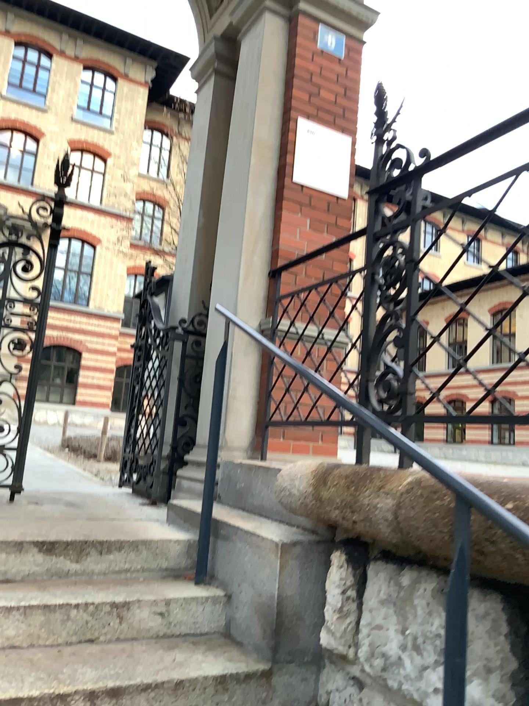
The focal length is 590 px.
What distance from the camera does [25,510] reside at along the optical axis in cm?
271

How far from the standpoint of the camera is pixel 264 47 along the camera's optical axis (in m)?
3.69

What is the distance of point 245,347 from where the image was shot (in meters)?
3.22

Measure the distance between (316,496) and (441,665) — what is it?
60cm

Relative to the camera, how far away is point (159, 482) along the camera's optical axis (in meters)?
3.57

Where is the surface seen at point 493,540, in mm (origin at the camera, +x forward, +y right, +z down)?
(1336, 524, 445)

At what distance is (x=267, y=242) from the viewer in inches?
134

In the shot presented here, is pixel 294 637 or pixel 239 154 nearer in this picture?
pixel 294 637

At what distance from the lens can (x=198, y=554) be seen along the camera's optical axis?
249 cm

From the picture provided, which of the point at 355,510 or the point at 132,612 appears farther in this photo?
the point at 132,612

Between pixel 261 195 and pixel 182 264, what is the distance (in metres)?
0.95

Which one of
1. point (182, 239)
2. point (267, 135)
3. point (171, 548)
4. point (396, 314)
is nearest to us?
point (396, 314)

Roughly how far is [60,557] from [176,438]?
58.2 inches

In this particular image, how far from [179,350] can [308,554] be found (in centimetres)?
209

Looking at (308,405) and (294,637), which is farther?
(308,405)

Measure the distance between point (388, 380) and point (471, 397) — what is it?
0.42m

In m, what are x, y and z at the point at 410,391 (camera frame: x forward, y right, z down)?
(1.88, 0.47, 0.15)

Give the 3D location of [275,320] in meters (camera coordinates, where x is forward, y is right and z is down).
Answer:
(3.20, 0.07, -0.14)

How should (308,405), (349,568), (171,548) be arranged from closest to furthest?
(349,568), (171,548), (308,405)

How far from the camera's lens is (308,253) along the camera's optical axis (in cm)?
277

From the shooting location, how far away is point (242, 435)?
10.6ft

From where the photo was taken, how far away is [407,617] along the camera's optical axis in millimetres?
1550

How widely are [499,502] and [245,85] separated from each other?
10.4 feet
